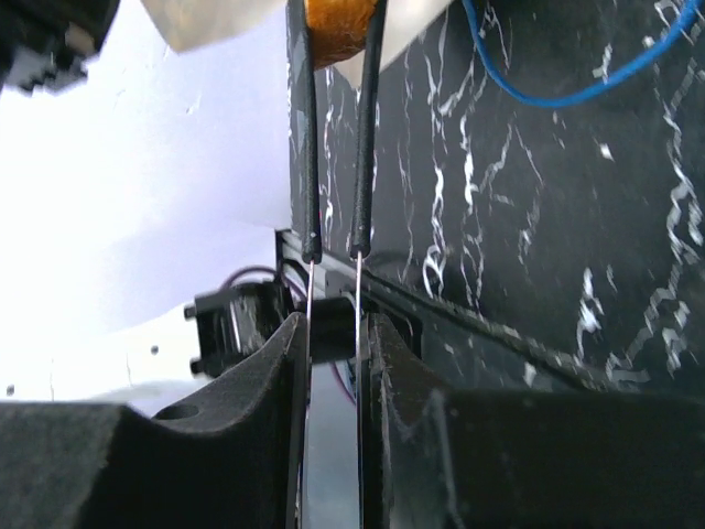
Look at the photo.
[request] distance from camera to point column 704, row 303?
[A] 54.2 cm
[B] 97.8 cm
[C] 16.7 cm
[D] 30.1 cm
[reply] [C]
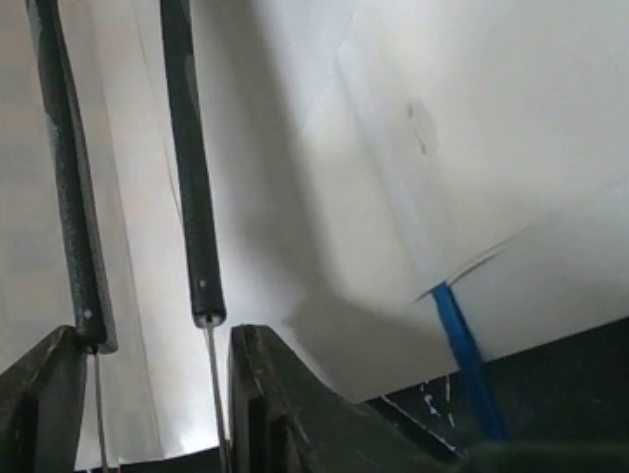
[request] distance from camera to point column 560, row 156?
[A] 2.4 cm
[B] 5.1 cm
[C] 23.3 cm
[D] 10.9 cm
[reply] [D]
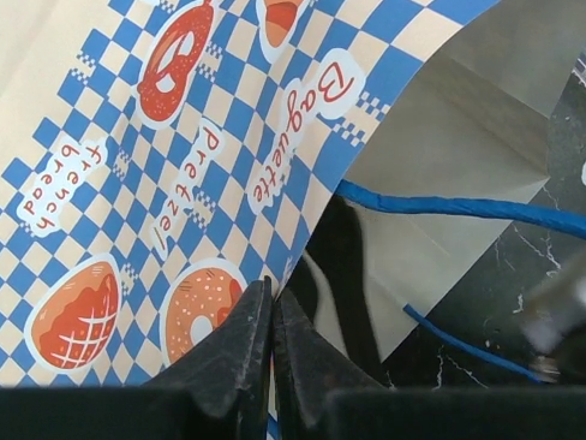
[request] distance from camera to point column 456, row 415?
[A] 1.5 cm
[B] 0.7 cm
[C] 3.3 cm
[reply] [C]
